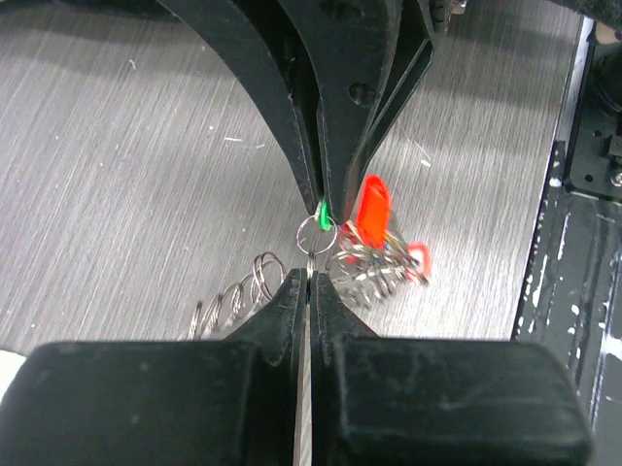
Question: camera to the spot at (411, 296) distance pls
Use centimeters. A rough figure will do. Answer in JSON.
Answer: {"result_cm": 30}

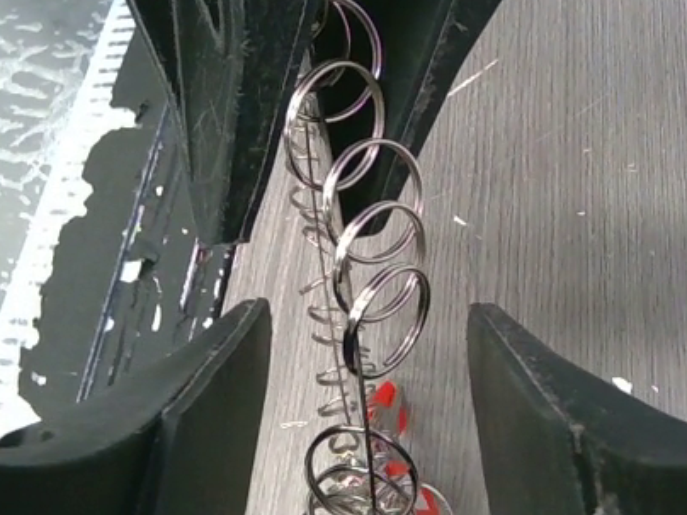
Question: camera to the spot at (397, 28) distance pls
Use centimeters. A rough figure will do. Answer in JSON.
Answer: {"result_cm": 12}

